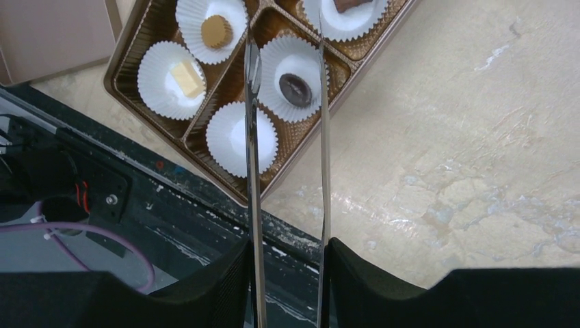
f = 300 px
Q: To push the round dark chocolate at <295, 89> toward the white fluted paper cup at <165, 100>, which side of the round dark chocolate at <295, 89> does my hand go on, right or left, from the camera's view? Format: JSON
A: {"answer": "right"}
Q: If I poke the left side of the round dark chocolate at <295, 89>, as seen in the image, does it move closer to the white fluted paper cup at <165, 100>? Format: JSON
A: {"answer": "no"}
